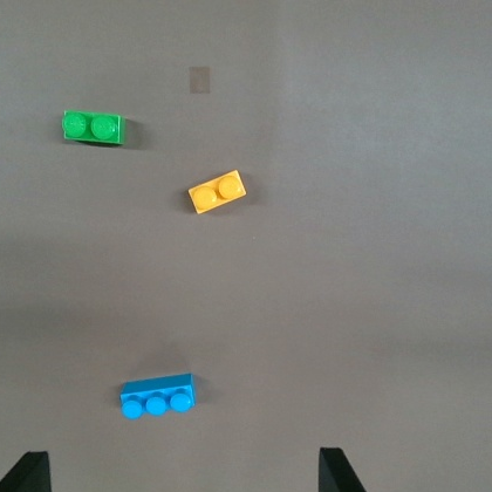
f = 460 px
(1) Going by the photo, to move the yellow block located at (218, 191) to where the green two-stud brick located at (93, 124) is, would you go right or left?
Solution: left
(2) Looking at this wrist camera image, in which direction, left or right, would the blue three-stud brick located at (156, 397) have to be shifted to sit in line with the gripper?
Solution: right
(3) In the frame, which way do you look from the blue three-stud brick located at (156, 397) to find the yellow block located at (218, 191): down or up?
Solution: up
